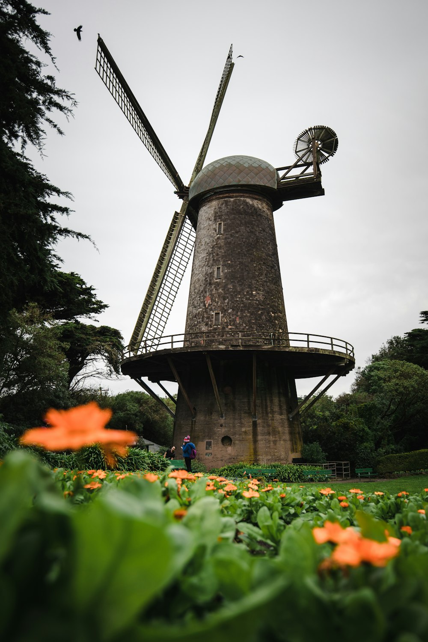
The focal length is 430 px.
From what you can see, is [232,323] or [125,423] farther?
[125,423]

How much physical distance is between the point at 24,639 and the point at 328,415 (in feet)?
89.4

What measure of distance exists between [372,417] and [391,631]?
27.2 metres

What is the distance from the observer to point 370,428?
26.1 meters

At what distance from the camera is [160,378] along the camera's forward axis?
22.7 m

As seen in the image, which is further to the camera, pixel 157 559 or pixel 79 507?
pixel 79 507

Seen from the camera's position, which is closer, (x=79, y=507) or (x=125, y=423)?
(x=79, y=507)

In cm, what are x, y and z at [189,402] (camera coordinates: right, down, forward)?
(-103, 347, 1856)

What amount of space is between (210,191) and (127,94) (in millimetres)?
7653

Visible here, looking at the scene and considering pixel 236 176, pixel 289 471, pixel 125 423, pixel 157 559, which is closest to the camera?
pixel 157 559

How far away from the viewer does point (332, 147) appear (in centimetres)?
2328

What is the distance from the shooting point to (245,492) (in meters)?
2.69

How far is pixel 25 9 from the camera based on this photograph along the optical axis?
960 centimetres

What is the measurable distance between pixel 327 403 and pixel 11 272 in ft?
101

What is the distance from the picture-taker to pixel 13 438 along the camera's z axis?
11414mm

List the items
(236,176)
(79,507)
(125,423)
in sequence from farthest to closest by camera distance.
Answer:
1. (125,423)
2. (236,176)
3. (79,507)

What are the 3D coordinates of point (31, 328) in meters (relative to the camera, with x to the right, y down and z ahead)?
(-9.28, 0.40, 22.08)

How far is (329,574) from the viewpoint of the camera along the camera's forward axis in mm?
1201

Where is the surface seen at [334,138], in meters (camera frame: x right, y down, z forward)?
(6.33, -9.65, 22.92)

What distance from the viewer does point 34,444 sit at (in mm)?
11391

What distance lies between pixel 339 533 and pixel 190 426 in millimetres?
18076

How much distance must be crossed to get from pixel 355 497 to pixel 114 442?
9.13 ft

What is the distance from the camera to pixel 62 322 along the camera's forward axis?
30109mm
